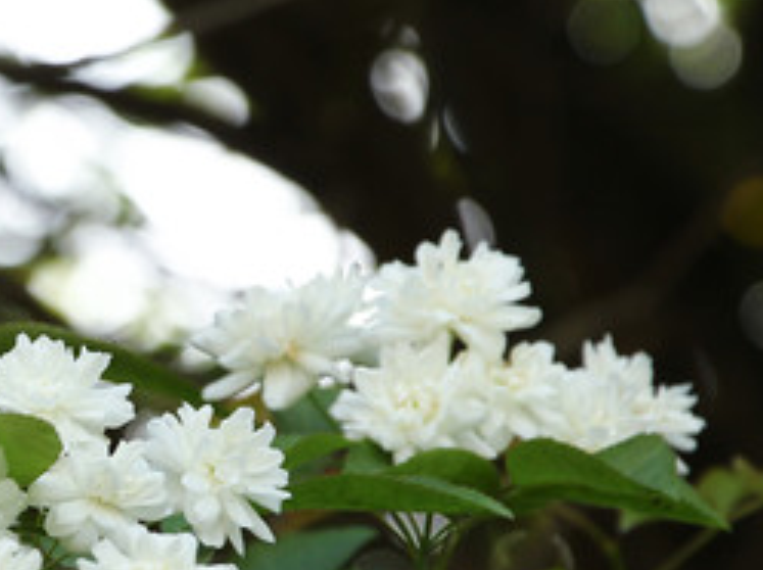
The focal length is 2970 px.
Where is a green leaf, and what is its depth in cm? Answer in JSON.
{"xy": [44, 329], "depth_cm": 57.1}
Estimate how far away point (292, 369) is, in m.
0.590
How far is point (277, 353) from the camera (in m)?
0.589
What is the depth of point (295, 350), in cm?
59.0
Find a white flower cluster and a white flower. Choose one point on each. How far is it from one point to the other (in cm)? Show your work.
White flower cluster: pixel (439, 360), depth ≈ 58.4 cm
White flower: pixel (286, 338), depth ≈ 58.8 cm
Offset in the image plane ≈ 3.0 cm
Depth offset = 58.8 − 58.4 = 0.4 cm
Straight-line distance = √(offset in the image plane² + depth offset²) = √(3.0² + 0.4²) = 3.0 cm
